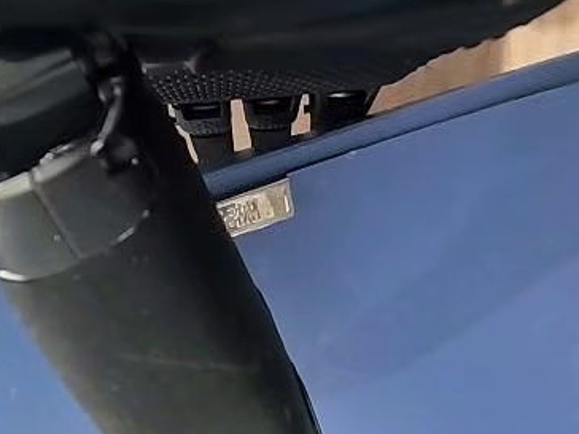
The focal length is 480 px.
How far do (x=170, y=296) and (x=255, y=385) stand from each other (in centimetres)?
2.2

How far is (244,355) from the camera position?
7.3cm

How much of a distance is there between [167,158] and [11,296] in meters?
0.028

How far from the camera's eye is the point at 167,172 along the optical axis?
6.1 centimetres

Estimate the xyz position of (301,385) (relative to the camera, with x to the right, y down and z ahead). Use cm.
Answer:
(0.2, 3.1, 9.0)

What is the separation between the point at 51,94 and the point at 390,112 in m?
0.108

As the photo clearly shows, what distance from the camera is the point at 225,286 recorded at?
0.070 m

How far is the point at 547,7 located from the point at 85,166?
0.062 m

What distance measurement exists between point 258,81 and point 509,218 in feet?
0.368

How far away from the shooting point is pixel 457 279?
0.521 ft

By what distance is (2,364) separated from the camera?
10.2 cm

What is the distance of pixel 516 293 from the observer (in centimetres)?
16.6

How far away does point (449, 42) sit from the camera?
0.069 metres

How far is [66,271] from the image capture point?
0.057m

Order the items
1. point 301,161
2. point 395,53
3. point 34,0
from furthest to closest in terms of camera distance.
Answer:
point 301,161 > point 395,53 > point 34,0

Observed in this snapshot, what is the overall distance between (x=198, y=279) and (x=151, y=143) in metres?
0.020

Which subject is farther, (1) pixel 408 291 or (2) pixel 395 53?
(1) pixel 408 291

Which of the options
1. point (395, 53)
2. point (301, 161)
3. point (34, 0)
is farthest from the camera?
point (301, 161)

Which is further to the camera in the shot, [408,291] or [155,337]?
[408,291]

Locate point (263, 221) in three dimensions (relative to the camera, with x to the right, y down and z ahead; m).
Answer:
(-0.007, 0.001, 0.128)

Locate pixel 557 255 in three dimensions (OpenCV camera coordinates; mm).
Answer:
(84, 12, 171)

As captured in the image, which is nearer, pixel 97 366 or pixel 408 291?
pixel 97 366

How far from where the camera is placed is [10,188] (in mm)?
53
